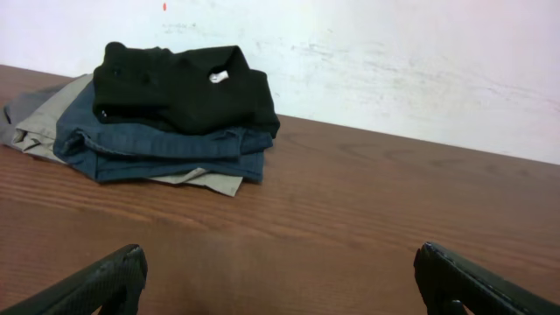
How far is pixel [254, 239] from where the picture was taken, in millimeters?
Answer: 312 mm from the camera.
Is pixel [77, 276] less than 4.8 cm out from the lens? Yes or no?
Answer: no
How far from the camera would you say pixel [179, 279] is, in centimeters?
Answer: 25.6 cm, roughly.
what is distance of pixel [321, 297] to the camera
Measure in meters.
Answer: I'd estimate 0.270 m.
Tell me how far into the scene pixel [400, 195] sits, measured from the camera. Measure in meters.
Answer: 0.442 m, roughly.
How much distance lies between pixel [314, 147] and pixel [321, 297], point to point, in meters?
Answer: Roughly 0.292 m in a straight line.
